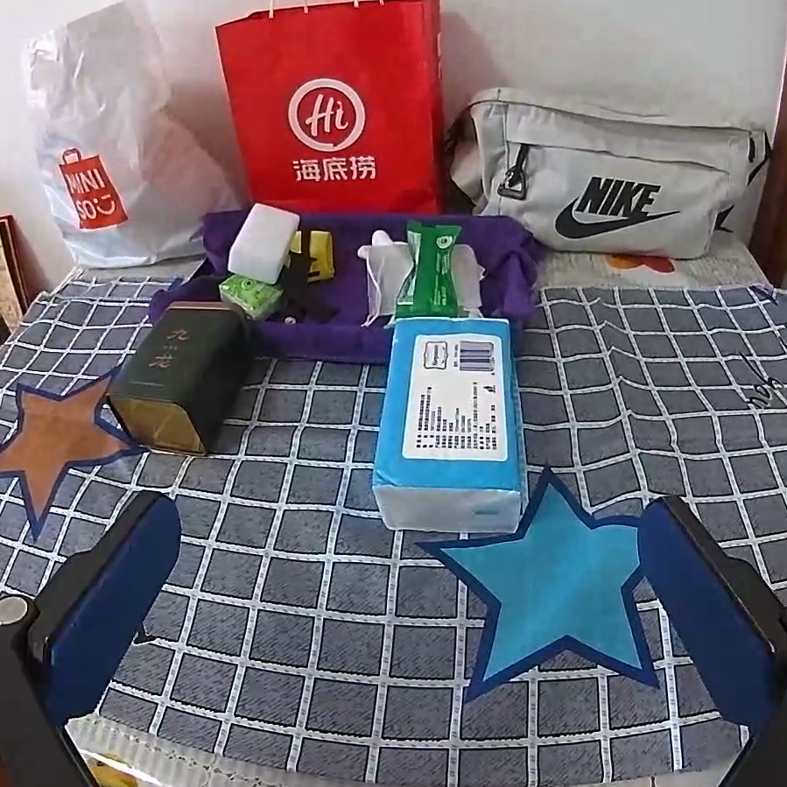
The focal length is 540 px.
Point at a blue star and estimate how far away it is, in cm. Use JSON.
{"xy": [557, 586], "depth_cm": 30.1}
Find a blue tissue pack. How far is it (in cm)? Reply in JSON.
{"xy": [450, 471], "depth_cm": 31.3}
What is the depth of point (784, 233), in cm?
64.0
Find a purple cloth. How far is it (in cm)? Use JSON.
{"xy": [509, 254], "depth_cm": 53.4}
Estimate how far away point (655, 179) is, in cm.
52.9
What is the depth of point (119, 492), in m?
0.367
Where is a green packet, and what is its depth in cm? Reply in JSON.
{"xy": [425, 293], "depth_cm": 47.8}
